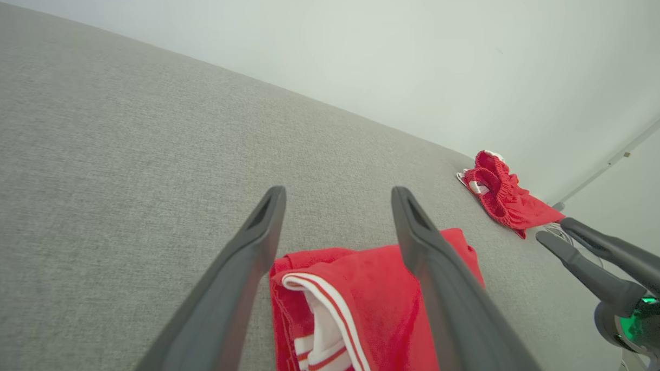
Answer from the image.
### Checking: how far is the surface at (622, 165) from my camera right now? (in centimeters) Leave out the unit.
98.2

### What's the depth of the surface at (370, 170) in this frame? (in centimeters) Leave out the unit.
34.6

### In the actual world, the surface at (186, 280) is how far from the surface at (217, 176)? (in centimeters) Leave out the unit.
9.2

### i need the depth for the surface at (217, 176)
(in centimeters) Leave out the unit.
22.7

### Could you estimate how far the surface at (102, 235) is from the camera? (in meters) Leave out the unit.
0.159

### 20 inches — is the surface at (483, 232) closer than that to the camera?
Yes.

